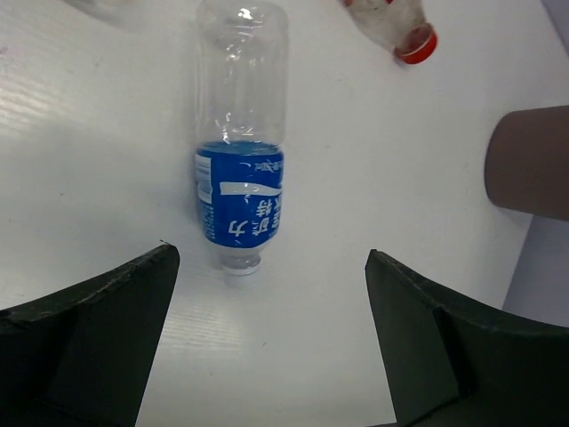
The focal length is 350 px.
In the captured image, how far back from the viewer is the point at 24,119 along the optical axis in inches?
8.31

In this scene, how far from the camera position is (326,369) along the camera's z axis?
41.3cm

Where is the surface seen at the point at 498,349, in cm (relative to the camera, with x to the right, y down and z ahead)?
(3.6, 2.2, 5.8)

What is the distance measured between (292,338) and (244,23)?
11.91 inches

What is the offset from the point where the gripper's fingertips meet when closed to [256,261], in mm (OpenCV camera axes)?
(-17, 20, 135)

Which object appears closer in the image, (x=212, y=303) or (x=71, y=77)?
(x=71, y=77)

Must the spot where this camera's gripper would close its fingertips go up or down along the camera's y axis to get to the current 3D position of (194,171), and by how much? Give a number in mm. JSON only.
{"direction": "up", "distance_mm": 53}

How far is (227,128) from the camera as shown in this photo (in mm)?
282

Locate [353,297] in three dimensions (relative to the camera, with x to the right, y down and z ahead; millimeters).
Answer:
(82, 96, 416)

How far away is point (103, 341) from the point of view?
92 millimetres

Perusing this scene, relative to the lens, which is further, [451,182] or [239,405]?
[451,182]

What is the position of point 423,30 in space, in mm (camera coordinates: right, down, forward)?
(140, -187, 348)

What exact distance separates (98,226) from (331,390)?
13.08 inches

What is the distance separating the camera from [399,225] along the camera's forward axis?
441 mm

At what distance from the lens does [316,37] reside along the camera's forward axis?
0.319 meters

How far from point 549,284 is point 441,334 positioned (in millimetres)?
757

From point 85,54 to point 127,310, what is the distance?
0.195 m

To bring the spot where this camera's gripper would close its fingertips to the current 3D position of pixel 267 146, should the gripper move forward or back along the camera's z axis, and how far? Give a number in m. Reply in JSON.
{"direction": "forward", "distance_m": 0.102}

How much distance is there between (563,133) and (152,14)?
0.509 metres

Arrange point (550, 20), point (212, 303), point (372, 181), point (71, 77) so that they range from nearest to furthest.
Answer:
point (71, 77), point (212, 303), point (372, 181), point (550, 20)

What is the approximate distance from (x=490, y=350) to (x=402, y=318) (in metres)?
0.044

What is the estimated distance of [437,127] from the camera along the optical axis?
44.9cm

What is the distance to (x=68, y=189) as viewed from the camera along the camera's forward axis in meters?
0.231

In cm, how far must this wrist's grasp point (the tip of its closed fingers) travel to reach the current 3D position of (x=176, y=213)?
15.1

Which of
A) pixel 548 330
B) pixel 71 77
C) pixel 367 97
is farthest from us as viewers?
pixel 367 97

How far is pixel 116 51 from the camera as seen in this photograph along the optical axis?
0.232 meters

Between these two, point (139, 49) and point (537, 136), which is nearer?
point (139, 49)
